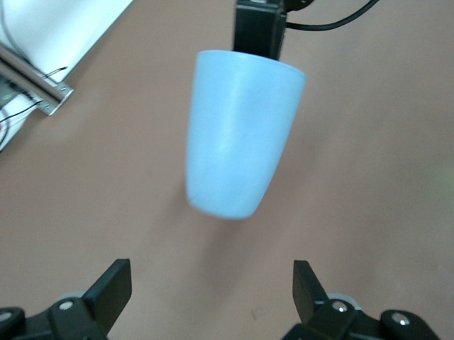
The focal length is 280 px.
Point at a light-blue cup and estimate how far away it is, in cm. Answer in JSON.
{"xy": [246, 95], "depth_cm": 18.8}
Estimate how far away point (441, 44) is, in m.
0.70
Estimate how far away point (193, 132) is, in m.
0.21
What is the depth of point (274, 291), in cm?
59.5
